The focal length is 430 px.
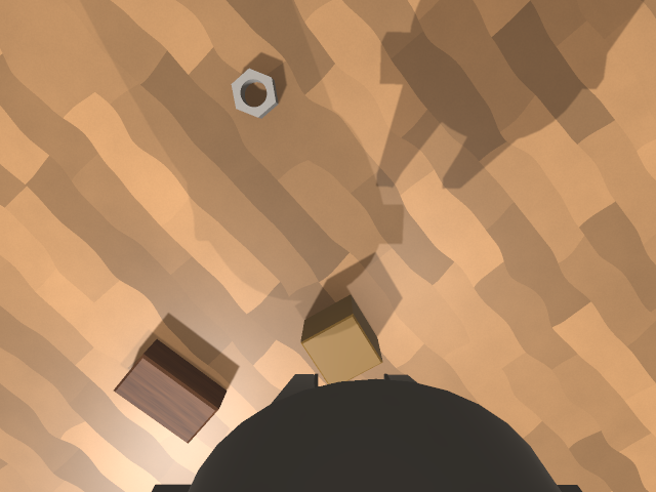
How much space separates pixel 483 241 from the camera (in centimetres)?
22.9

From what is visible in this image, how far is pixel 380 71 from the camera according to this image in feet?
0.69

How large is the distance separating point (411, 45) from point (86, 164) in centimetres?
17.3

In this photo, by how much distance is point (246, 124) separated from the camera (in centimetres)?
21.7

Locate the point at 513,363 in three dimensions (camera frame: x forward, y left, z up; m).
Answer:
(0.244, -0.104, -0.066)

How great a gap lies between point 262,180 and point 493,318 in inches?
5.71

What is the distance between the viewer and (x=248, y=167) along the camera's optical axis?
0.728 feet

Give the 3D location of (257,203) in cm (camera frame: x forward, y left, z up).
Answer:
(22.6, 3.7, 2.2)

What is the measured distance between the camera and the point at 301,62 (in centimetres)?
21.0

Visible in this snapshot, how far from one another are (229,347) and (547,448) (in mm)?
196

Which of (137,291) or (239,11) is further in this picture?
(137,291)

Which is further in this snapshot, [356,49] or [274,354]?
[274,354]

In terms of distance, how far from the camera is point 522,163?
8.64 inches

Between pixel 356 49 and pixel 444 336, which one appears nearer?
pixel 356 49

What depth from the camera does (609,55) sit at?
207 mm

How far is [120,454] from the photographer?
0.859ft

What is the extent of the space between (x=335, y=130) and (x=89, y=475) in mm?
252
